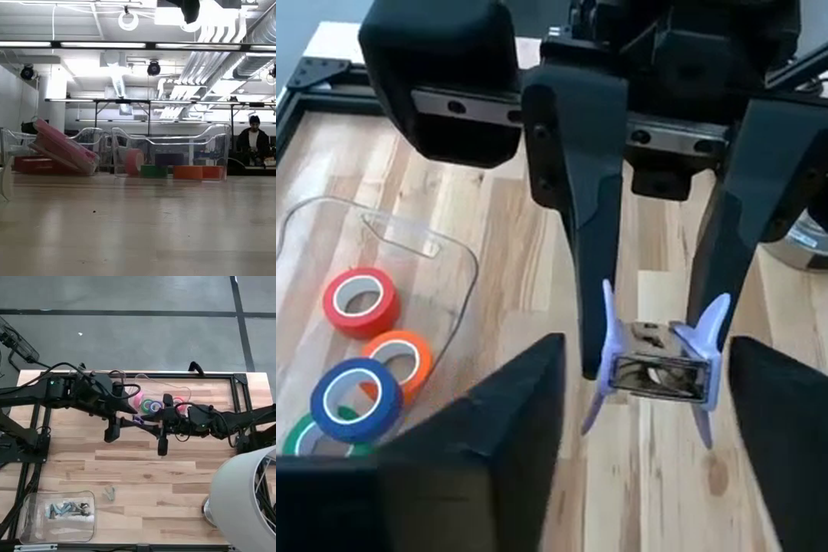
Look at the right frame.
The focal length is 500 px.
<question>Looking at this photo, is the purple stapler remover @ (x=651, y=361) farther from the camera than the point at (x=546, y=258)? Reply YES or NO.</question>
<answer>NO</answer>
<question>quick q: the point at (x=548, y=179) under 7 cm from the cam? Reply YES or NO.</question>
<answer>NO</answer>
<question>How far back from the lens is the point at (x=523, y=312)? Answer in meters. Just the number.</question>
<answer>0.489</answer>
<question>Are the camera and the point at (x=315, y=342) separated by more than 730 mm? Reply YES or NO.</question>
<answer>NO</answer>
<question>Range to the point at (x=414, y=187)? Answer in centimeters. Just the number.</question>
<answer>57.7</answer>
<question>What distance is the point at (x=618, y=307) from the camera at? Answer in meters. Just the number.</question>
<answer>0.491</answer>
